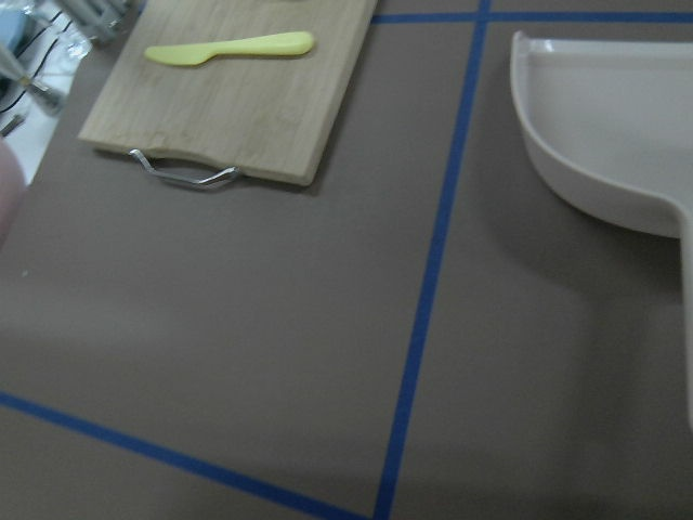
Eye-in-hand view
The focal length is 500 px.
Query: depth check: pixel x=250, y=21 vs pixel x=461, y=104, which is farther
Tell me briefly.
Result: Pixel x=250, y=21, by depth.
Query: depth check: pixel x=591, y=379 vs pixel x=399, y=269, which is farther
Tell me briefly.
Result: Pixel x=399, y=269, by depth.
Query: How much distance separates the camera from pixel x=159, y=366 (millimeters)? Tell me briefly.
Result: Roughly 383 mm from the viewpoint.
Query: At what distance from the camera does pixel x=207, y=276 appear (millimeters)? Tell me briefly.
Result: Close to 399 mm.
